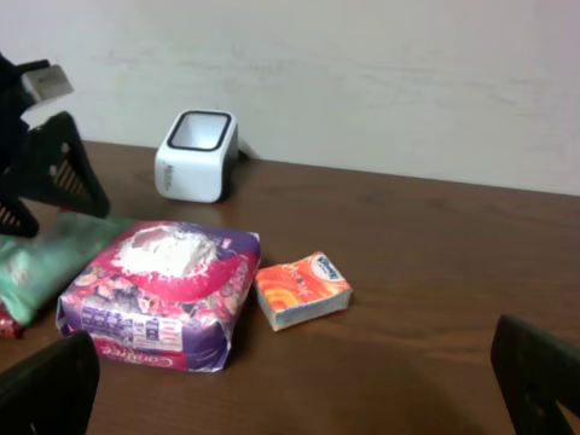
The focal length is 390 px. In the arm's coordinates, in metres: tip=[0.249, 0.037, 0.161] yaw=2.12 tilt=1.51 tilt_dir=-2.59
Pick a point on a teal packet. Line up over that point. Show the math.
Teal packet: at (32, 266)
Going straight down, the gripper lands: below the picture
Error right in the picture ≈ -0.196 m
Error up in the picture ≈ 0.178 m
Picture right, in the arm's axes = (cos(yaw), sin(yaw)) = (cos(2.12), sin(2.12)) = (-0.522, 0.853)
Picture up, in the arm's axes = (-sin(yaw), cos(yaw)) = (-0.853, -0.522)
Move = error right × picture right + error up × picture up = -0.196 × (-0.522, 0.853) + 0.178 × (-0.853, -0.522) = (-0.050, -0.260) m
New position = tip + move = (0.249, 0.037) + (-0.050, -0.260) = (0.199, -0.223) m
Distance to move = √((-0.050)² + (-0.260)²) = 0.265 m
Lined up to begin with (within 0.02 m)? 0.265 ≥ 0.02, so no
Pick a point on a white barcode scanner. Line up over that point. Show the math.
White barcode scanner: at (196, 157)
Going straight down, the gripper lands: below the picture
Error right in the picture ≈ -0.110 m
Error up in the picture ≈ 0.384 m
Picture right, in the arm's axes = (cos(yaw), sin(yaw)) = (cos(2.12), sin(2.12)) = (-0.522, 0.853)
Picture up, in the arm's axes = (-sin(yaw), cos(yaw)) = (-0.853, -0.522)
Move = error right × picture right + error up × picture up = -0.110 × (-0.522, 0.853) + 0.384 × (-0.853, -0.522) = (-0.270, -0.294) m
New position = tip + move = (0.249, 0.037) + (-0.270, -0.294) = (-0.021, -0.257) m
Distance to move = √((-0.270)² + (-0.294)²) = 0.399 m
Lined up to begin with (within 0.02 m)? 0.399 ≥ 0.02, so no
